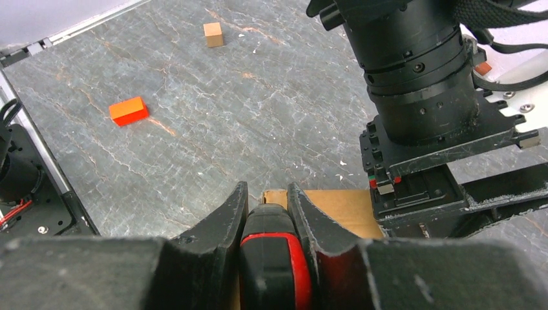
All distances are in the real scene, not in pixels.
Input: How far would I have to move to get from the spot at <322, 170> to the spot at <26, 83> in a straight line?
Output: 0.523 meters
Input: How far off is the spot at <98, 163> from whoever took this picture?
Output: 0.431 meters
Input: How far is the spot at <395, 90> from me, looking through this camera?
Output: 0.161 meters
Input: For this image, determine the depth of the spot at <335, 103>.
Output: 0.498 meters
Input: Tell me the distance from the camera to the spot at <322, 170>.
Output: 0.449 meters
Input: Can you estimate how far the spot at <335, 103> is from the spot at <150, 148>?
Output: 0.323 meters
